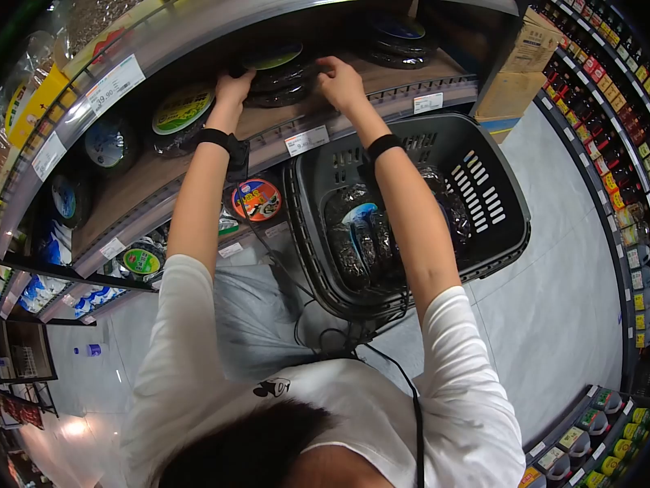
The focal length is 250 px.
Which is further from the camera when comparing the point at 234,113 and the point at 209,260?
the point at 234,113

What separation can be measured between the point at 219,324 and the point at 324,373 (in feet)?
0.63

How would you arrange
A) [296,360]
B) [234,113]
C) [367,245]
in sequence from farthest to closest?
1. [367,245]
2. [296,360]
3. [234,113]

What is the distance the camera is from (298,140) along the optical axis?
439 mm

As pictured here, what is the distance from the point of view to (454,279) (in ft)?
0.83

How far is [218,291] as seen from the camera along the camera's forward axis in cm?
39.8

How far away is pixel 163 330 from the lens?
18.9 centimetres

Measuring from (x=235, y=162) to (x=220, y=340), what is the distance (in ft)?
0.98

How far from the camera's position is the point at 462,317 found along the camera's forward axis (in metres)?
0.21

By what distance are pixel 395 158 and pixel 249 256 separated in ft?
2.42

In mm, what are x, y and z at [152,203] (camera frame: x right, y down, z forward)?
(-359, -86, 429)

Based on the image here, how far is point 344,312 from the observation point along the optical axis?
0.43m

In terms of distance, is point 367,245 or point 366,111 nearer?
point 366,111

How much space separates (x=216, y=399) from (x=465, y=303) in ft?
0.87

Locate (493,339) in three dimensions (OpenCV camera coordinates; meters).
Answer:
(0.654, 0.363, 0.753)

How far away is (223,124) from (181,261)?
194 mm

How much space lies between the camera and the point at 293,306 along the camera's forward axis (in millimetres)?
750

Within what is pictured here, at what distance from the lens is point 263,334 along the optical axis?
446 mm

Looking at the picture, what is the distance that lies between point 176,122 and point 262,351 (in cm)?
48.4

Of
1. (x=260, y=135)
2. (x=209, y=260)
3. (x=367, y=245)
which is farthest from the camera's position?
(x=367, y=245)

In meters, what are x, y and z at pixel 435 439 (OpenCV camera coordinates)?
(0.096, 0.164, 0.148)

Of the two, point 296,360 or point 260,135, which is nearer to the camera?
point 260,135

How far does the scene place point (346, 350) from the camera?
479mm
